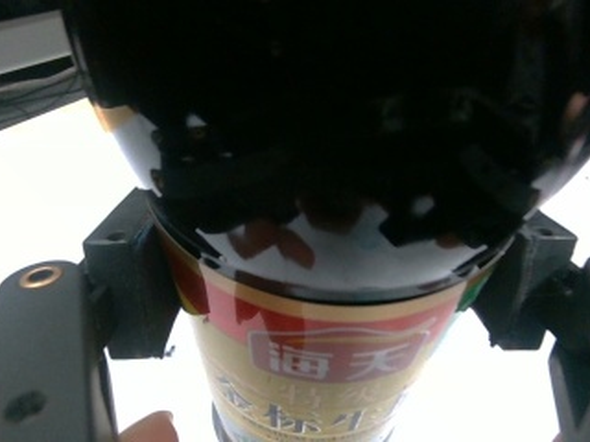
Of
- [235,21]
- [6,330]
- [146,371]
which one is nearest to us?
[235,21]

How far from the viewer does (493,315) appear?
0.090m

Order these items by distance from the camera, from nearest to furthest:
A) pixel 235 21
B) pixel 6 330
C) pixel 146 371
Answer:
pixel 235 21 < pixel 6 330 < pixel 146 371

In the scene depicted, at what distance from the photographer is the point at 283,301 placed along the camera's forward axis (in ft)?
0.220

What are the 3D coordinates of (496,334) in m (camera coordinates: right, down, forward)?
(0.045, 0.025, 0.089)

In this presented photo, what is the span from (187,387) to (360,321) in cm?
19.9

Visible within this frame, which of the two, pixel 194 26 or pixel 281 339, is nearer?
pixel 194 26

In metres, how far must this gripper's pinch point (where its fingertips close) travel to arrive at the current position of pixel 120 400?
0.175

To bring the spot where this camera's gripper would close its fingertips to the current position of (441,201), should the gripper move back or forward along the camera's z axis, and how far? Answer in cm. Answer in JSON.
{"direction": "back", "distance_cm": 5.7}

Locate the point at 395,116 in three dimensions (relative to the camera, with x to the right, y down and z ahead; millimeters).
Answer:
(11, -11, 43)

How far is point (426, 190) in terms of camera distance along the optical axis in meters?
0.050

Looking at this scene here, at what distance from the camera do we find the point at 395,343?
0.252ft

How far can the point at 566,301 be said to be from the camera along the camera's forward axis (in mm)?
78

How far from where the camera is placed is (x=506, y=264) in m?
0.086

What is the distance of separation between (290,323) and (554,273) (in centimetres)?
5.5

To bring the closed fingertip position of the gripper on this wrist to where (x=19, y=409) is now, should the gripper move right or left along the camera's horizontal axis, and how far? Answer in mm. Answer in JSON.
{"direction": "left", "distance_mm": 39}

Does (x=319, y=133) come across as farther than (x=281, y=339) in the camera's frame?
No

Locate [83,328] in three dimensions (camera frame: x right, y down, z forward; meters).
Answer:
(-0.033, 0.017, 0.061)

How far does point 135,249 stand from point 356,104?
0.173 feet

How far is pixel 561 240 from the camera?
0.079 metres

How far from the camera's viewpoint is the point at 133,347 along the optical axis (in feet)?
0.275

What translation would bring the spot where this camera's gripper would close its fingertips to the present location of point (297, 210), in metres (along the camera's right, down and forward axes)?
(-0.004, 0.003, -0.055)

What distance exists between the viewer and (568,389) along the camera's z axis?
0.071 m

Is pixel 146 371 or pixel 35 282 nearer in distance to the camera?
pixel 35 282
